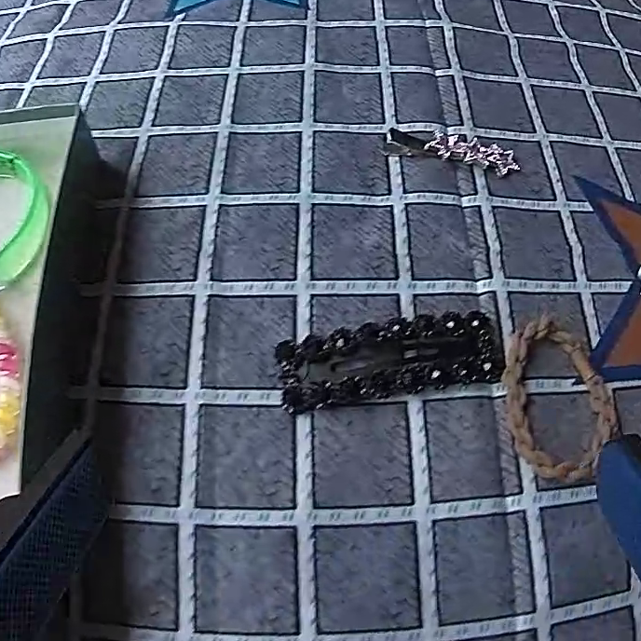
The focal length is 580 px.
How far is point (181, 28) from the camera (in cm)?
29.9
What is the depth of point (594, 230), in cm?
25.1
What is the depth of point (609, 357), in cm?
21.8
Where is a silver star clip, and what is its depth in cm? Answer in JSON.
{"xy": [456, 152], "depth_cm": 26.1}
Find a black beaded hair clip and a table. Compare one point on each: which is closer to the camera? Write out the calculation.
Black beaded hair clip: at (390, 361), depth ≈ 20.7 cm
Table: at (348, 566), depth ≈ 17.2 cm
Comparison: 17.2 < 20.7
Closer: table
